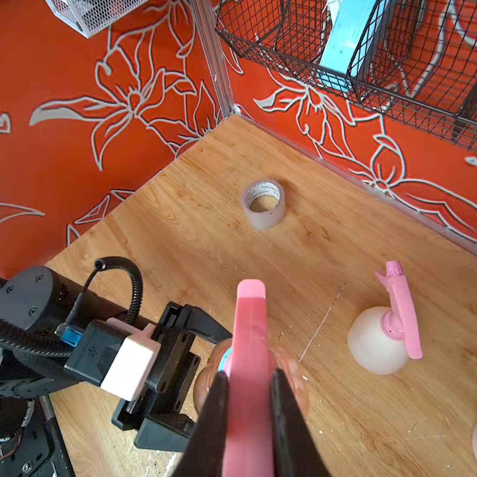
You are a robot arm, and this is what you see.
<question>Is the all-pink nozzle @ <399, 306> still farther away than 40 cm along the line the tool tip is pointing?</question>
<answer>No.</answer>
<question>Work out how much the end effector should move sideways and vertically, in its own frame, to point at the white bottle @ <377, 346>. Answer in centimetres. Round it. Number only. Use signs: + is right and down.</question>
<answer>[16, 18]</answer>
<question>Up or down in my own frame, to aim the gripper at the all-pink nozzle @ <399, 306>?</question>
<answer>down</answer>
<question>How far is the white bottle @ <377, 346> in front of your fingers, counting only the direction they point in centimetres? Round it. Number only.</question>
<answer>18</answer>
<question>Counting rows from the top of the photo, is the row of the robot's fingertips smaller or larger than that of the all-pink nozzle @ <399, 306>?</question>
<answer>Larger.</answer>
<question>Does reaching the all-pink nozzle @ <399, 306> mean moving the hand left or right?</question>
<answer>right</answer>
